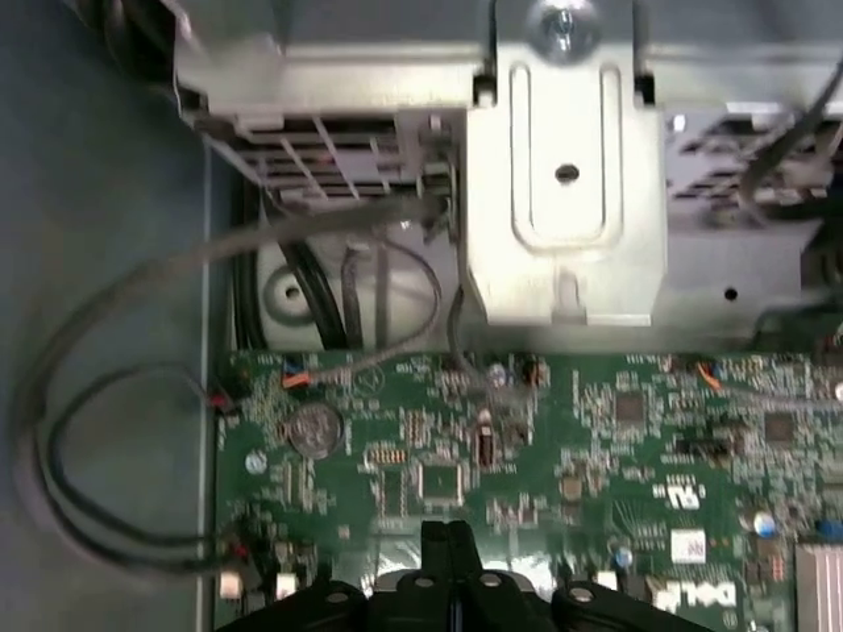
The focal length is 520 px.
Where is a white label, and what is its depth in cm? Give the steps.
Position in the image: (686, 540)
Endpoints: (688, 529), (688, 564)
Size in the image = 564 - 529 = 35 px
Real size ≈ 1.3 cm
Distance = focal length × real size / size in the image = 520 × 1.3 / 35 = 19.3 cm
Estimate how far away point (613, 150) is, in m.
0.124
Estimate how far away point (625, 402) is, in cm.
20.3
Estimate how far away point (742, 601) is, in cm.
19.8
